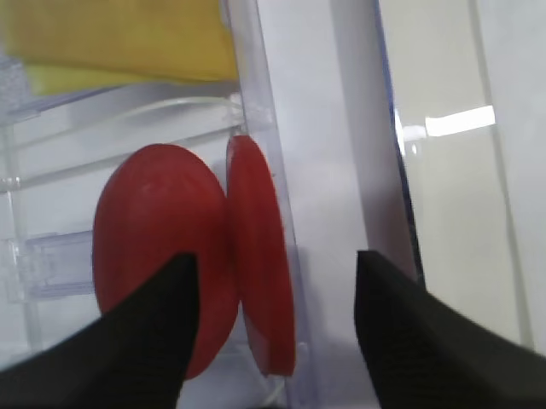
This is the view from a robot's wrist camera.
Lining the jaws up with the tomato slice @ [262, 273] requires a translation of 0.2 in left and 0.1 in up.
